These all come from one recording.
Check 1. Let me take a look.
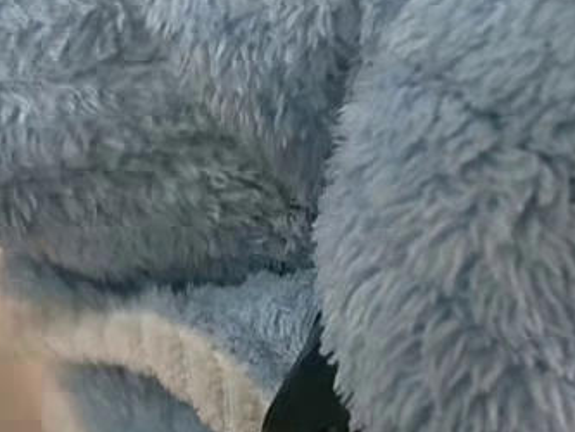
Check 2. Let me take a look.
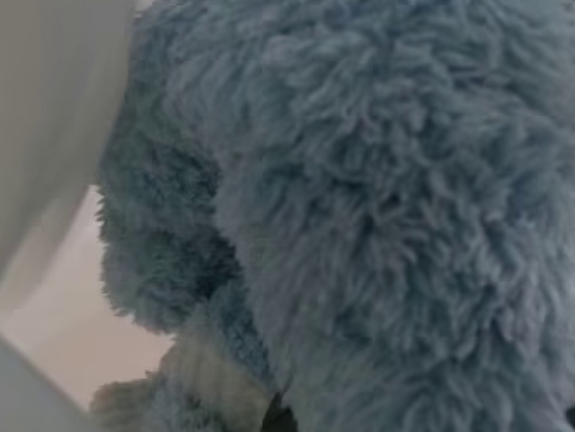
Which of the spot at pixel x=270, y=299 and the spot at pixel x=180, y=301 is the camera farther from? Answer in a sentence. I think the spot at pixel x=180, y=301.
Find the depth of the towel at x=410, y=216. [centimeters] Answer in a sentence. It's 5.8cm away.
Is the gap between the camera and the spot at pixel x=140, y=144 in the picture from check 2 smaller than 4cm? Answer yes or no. no
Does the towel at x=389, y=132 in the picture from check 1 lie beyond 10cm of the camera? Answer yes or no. no
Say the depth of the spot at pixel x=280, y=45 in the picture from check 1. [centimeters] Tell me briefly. Close to 6.9cm.
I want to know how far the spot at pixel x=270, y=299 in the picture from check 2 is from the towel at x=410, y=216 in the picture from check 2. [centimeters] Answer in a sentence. My estimate is 1.6cm.
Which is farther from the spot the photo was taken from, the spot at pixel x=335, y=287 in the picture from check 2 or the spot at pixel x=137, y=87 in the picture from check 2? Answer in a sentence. The more distant is the spot at pixel x=137, y=87 in the picture from check 2.
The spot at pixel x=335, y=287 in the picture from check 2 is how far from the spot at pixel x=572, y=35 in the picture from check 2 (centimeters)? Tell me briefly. About 3.2cm.
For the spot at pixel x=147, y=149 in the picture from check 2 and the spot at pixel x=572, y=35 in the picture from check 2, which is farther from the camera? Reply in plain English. Farther: the spot at pixel x=147, y=149 in the picture from check 2
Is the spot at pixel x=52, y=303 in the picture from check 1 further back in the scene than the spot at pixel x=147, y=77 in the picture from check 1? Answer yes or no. yes
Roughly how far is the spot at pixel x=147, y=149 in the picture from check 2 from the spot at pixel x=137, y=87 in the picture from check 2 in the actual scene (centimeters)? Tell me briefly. Roughly 1.0cm in a straight line.
